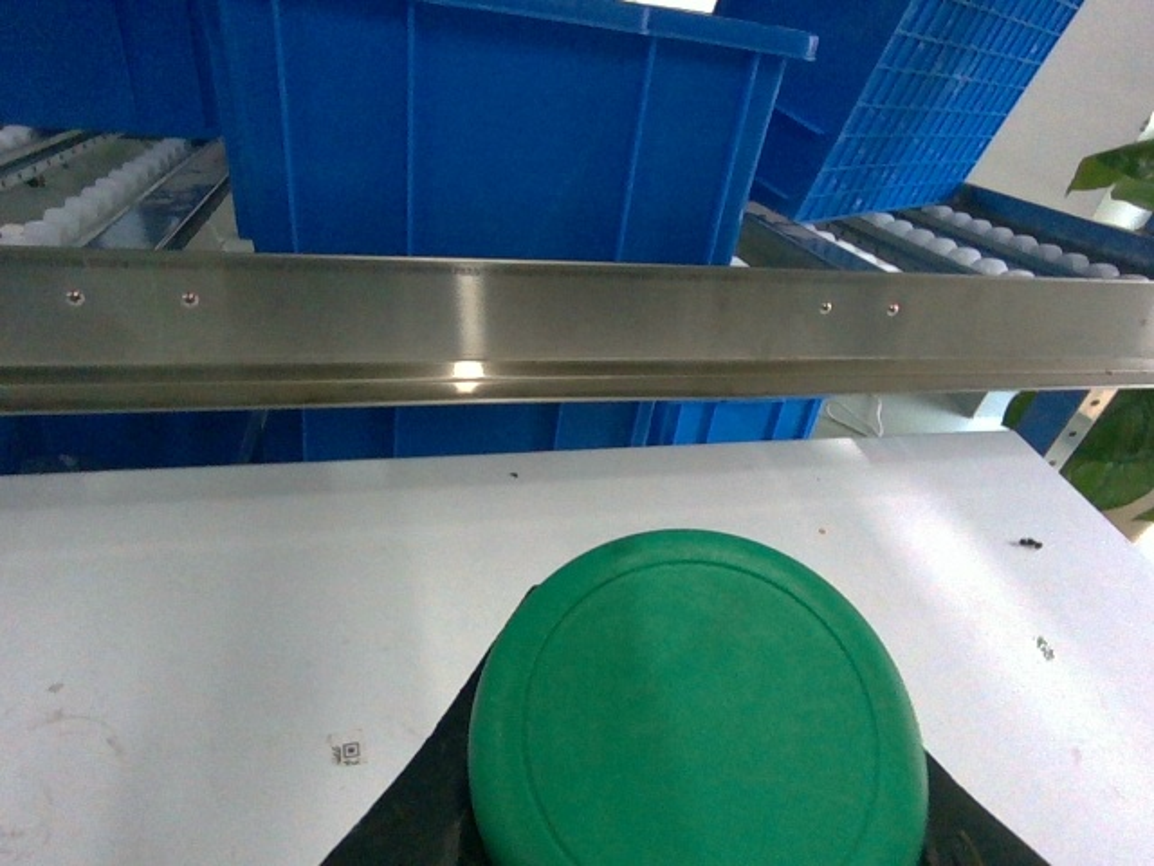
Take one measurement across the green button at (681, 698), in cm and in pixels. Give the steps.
Physical size ≈ 4.1 cm
Edges: (475, 698), (907, 698)
Apparent size = 907 − 475 = 432 px
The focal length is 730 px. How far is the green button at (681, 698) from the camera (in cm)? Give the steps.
Depth = focal length × physical size / apparent size = 730 × 4.1 / 432 = 6.9 cm
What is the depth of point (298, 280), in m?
0.40
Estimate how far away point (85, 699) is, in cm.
37.1
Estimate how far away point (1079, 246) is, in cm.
84.0
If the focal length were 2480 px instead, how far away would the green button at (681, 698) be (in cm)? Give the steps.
Depth = focal length × physical size / apparent size = 2480 × 4.1 / 432 = 23.5 cm
